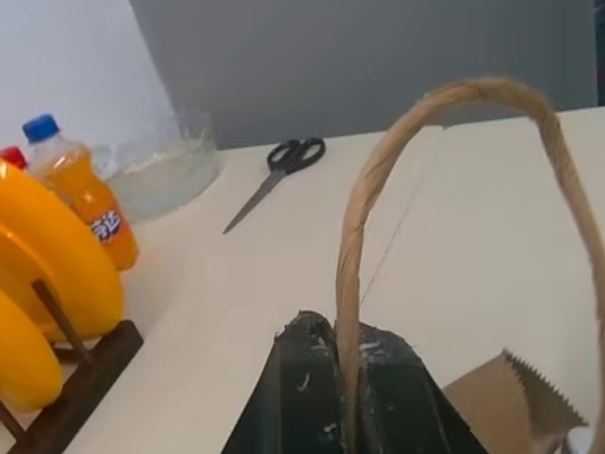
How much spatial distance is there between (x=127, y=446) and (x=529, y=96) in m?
0.35

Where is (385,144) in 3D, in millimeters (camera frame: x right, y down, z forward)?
(13, -12, 97)

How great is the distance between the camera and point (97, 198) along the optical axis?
0.60 meters

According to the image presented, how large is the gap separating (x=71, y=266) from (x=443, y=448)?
0.41 meters

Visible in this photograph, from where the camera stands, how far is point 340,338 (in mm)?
79

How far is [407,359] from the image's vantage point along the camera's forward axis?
3.01 inches

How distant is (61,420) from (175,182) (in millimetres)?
363

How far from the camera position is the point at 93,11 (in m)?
0.83

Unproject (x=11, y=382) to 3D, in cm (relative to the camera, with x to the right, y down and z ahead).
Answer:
(-17.7, 9.4, 36.0)

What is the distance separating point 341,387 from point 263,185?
1.991ft

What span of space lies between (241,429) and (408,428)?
0.02 m

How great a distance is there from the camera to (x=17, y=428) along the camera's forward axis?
0.37 meters

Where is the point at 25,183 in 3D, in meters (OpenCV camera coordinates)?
(-0.183, -0.028, 0.406)

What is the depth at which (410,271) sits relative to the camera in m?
0.46

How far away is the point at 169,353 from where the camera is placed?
45.1 centimetres

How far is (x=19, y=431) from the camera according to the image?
374 mm

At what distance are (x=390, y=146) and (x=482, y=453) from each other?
49 millimetres

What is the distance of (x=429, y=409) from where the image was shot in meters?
0.07
